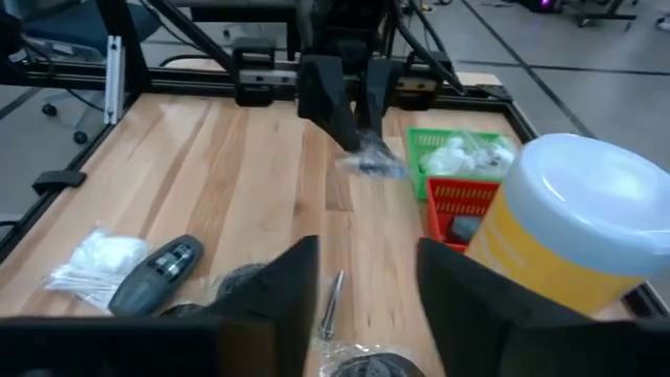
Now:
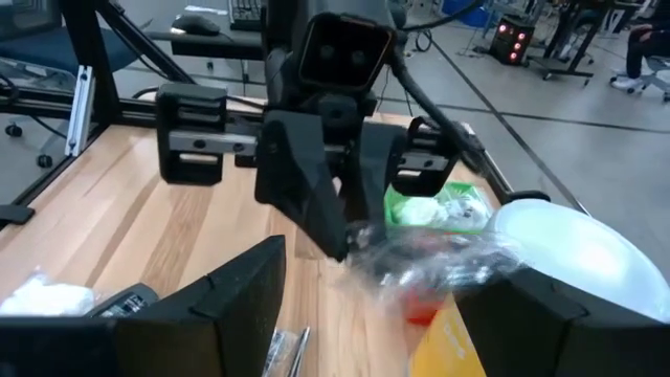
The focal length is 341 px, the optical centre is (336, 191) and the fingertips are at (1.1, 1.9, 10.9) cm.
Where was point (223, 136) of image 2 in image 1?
[274, 72]
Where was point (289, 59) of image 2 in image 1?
[316, 7]
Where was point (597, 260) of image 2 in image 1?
[621, 183]
